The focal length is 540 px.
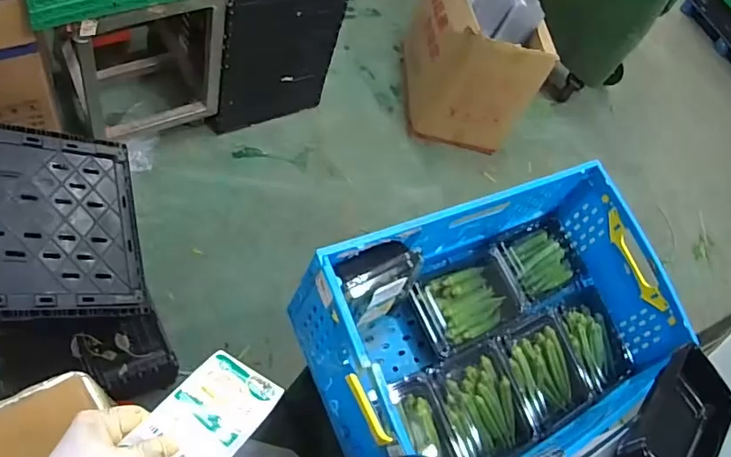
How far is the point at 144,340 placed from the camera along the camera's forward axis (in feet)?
3.859

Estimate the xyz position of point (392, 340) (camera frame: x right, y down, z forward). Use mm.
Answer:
(49, 185, 885)

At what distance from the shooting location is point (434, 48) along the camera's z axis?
176.9 centimetres

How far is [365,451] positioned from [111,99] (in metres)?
1.435

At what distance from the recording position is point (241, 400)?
1.338ft

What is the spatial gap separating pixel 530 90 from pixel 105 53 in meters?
1.520

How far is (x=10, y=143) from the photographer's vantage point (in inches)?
34.14

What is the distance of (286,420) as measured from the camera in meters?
1.294

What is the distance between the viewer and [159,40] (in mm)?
1719

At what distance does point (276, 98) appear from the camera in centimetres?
169.3

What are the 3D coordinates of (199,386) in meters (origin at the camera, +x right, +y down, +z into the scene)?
(-0.127, 0.127, 0.400)

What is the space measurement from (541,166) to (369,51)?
842mm

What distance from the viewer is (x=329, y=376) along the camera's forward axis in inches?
29.73

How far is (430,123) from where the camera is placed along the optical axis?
1.855m

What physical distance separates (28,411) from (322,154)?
1297 mm

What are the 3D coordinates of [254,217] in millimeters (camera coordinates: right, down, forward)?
(-329, -33, 1574)
